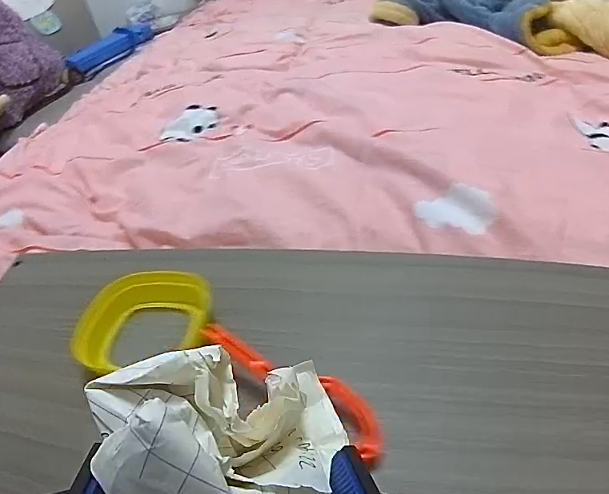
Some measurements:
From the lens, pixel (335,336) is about 24 centimeters away.
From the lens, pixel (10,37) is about 121 centimeters away.
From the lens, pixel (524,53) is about 83 centimeters away.
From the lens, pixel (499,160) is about 48 centimeters away.
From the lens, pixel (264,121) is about 65 centimeters away.
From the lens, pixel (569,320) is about 23 centimeters away.
